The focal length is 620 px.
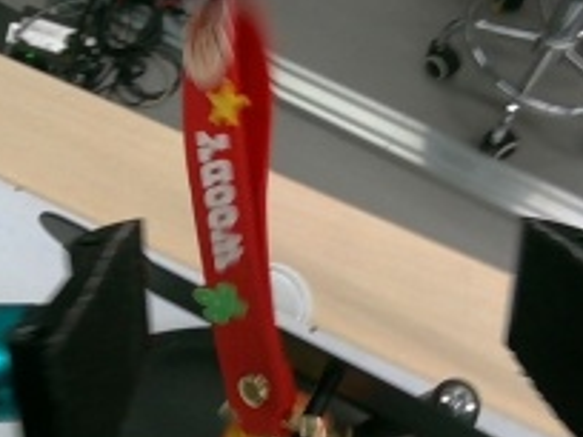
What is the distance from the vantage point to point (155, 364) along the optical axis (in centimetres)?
33.3

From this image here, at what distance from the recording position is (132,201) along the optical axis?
0.395 m

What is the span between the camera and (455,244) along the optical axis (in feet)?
3.525

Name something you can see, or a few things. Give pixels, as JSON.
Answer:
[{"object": "red strap", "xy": [232, 272]}]

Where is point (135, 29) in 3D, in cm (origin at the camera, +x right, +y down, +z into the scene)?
(-31.0, -37.4, 123.1)

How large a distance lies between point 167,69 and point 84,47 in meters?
0.170

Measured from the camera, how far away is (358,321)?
14.44 inches

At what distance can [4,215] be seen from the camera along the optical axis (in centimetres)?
36.9

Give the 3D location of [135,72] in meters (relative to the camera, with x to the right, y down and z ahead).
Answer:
(-0.297, -0.277, 1.178)

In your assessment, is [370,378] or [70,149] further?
[70,149]

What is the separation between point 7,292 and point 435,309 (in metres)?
0.250

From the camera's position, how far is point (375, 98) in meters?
1.182

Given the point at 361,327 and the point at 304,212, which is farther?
the point at 304,212

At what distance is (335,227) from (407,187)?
753 millimetres

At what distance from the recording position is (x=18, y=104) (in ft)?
1.395

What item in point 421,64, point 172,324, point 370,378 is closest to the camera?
point 370,378

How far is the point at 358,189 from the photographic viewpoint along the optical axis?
111.7 centimetres

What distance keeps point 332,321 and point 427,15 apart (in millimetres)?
1042
